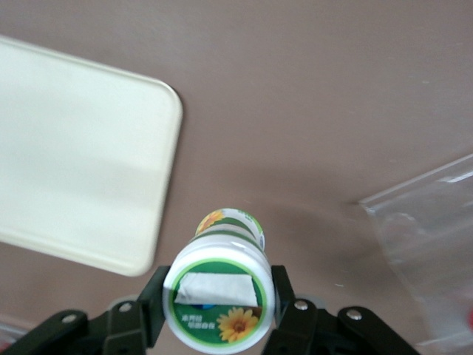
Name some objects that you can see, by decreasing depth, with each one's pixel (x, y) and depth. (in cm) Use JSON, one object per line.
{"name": "white plastic tray", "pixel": [87, 148], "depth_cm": 37.0}
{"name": "clear plastic container", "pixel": [424, 223], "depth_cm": 36.4}

